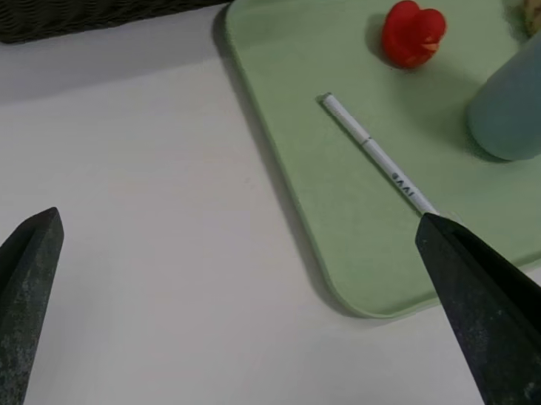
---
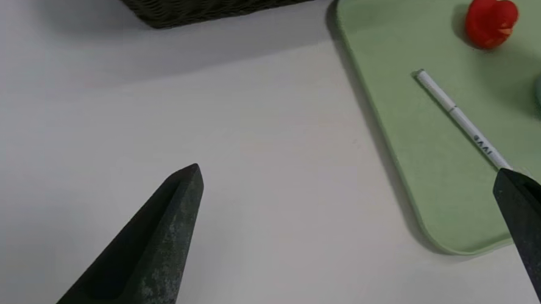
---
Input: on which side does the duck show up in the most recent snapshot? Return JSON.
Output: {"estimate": "right"}
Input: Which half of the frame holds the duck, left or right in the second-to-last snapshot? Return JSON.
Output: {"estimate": "right"}
